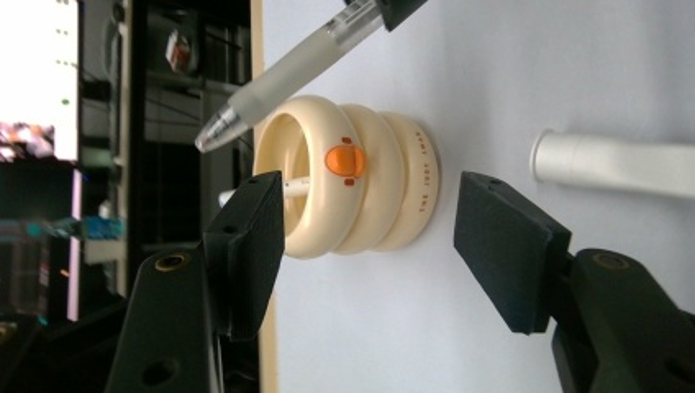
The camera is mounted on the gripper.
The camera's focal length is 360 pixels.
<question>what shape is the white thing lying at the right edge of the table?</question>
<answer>a long cylinder, like a tube</answer>
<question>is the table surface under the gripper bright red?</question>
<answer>no, it's whitish</answer>
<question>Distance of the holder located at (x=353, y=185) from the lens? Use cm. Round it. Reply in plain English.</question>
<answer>The holder located at (x=353, y=185) sits 19 centimeters from the camera.</answer>
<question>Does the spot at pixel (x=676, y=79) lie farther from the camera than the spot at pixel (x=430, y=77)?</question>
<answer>No.</answer>
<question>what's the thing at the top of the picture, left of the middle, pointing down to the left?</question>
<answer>it's a pen with a clear tip and a frosted, whitish barrel.</answer>
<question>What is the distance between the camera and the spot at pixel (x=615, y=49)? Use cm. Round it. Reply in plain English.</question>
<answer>The camera's distance to the spot at pixel (x=615, y=49) comes out to 16 centimeters.</answer>
